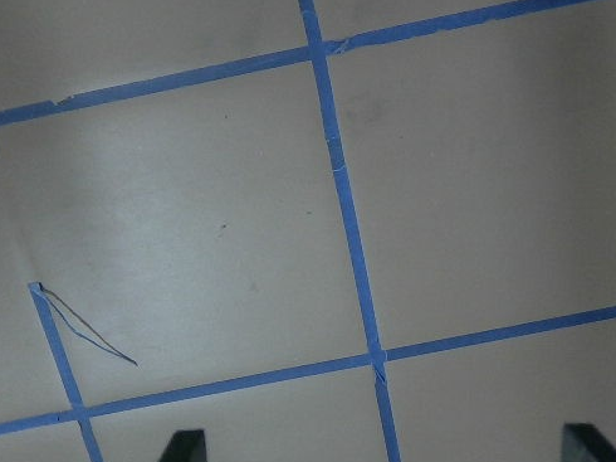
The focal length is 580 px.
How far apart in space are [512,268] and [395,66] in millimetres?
178

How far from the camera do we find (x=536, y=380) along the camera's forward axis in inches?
18.50

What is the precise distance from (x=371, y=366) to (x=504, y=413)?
0.120 m

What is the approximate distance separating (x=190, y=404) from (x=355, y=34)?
1.037 feet

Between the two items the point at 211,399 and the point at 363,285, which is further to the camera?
the point at 211,399

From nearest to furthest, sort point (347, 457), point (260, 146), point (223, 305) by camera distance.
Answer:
point (260, 146), point (223, 305), point (347, 457)

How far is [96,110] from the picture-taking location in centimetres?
42.3

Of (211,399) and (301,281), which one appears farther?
(211,399)

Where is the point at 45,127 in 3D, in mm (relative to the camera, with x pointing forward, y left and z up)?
(427, 187, 74)

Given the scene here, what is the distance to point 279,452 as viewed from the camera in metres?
0.493

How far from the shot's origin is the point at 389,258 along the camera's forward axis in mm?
446

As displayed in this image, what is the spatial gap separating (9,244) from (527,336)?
406mm

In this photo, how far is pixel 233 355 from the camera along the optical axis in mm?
471

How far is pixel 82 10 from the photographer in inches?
15.95

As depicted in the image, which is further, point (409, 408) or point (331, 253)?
point (409, 408)

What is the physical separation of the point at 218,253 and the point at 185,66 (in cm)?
13.8

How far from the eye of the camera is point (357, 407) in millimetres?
480

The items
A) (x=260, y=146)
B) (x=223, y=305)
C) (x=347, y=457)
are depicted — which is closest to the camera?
(x=260, y=146)

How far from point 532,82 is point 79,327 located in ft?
1.273

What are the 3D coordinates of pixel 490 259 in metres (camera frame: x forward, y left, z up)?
(0.444, -0.141, -0.022)

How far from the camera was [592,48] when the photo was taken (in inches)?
15.78

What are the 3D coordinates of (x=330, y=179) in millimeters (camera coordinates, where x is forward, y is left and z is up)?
(431, -16, 38)

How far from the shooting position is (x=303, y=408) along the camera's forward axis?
482 millimetres
